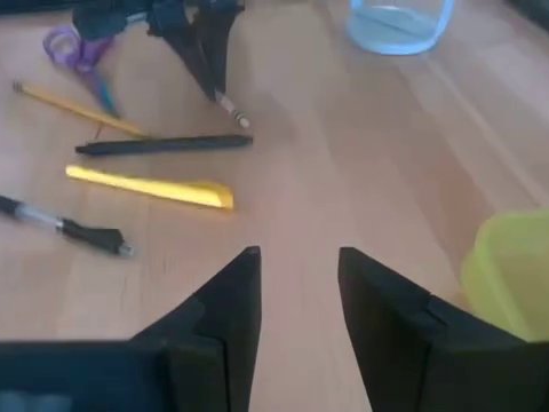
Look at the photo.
Robot self-check: advance 300mm in gripper direction; still short of the yellow marker at pixel column 208, row 193?
A) Yes
B) No
Answer:
B) No
does the pen at pixel column 102, row 238 fall within 80mm of gripper tips
A) No
B) Yes
Answer:
A) No
right shift needed to reach the yellow marker at pixel column 208, row 193?
A) Yes
B) No
Answer:
B) No
